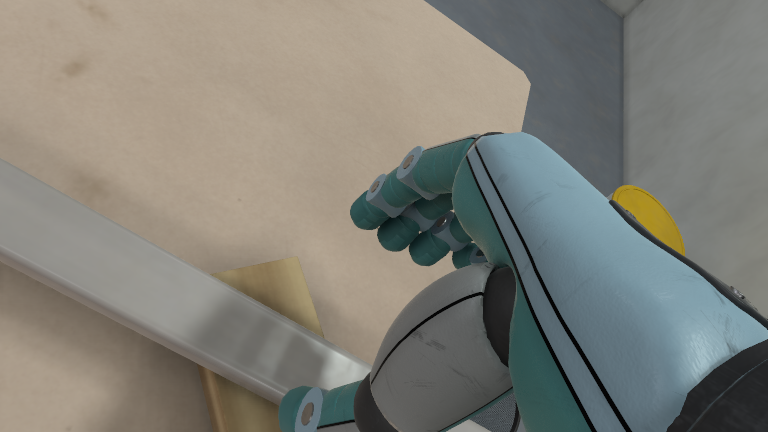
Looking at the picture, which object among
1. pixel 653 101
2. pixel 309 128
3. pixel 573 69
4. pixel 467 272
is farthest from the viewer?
pixel 573 69

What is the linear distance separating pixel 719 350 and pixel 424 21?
588 millimetres

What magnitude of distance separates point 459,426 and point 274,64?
35.0 centimetres

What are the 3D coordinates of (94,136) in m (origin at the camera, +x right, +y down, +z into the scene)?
(-0.208, -0.057, 0.338)

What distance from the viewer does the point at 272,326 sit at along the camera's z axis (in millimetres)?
271

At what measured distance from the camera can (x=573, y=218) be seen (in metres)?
0.096

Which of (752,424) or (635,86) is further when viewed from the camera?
(635,86)

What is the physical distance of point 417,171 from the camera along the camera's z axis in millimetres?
174

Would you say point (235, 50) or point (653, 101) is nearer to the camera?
point (235, 50)

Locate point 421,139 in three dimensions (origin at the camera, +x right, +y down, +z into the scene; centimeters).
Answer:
(3.9, -8.0, 49.2)

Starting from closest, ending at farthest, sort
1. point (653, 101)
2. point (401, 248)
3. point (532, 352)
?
point (532, 352) < point (401, 248) < point (653, 101)

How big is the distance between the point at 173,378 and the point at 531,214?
27.1 cm

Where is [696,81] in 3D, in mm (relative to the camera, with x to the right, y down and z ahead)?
(1388, -597, 2085)

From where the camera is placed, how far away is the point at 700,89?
2033mm

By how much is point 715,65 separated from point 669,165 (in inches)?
20.04

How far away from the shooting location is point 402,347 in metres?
0.106

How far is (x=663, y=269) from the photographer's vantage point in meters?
0.080

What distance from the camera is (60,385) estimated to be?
0.266 metres

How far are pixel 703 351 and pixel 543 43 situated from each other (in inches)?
104.08

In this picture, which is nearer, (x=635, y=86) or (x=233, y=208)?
(x=233, y=208)

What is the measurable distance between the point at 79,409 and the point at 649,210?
1604 millimetres

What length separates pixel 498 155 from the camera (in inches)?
4.88

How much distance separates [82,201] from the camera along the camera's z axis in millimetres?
315
